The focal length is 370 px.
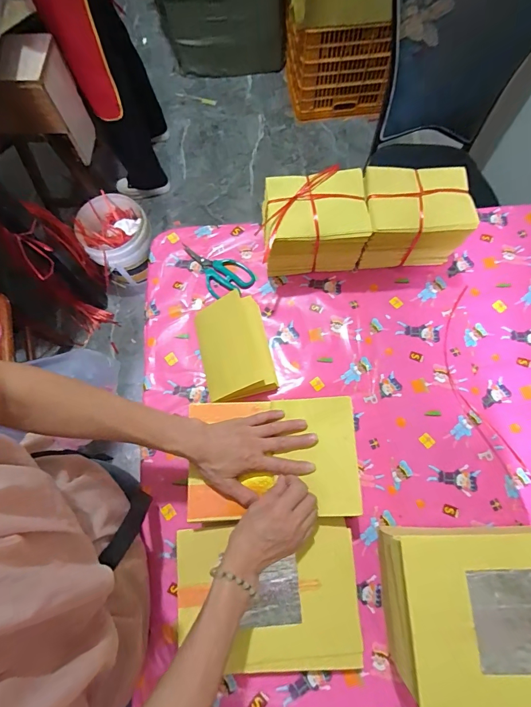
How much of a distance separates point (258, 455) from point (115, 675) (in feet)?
0.886

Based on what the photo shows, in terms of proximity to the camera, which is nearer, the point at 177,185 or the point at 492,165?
the point at 492,165

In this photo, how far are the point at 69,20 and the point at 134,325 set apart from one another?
3.050 ft

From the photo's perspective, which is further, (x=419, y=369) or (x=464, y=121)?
(x=464, y=121)

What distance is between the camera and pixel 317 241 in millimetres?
584

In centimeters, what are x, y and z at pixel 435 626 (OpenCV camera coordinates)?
(17.5, 28.1, 37.8)

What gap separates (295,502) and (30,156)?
5.378ft

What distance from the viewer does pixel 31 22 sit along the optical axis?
3.730 feet

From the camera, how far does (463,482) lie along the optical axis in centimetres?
57.6

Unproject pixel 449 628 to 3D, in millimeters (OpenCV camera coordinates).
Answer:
(187, 281, 375)

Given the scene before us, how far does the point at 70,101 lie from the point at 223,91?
2.490 ft

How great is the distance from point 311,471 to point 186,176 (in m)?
1.517

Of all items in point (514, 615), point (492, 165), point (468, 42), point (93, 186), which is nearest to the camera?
point (514, 615)

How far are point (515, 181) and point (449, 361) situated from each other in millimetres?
932

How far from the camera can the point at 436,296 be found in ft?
2.187

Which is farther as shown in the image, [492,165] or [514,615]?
[492,165]

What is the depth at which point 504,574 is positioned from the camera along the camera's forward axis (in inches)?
15.17

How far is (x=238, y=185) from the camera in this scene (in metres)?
1.591

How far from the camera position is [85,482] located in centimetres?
45.8

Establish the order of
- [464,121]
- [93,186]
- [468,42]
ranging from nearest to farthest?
[468,42]
[464,121]
[93,186]

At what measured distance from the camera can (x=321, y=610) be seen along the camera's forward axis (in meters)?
0.474

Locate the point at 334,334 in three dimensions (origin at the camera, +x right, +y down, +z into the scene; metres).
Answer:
(0.122, -0.034, 0.654)

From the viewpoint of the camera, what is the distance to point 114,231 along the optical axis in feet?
4.465
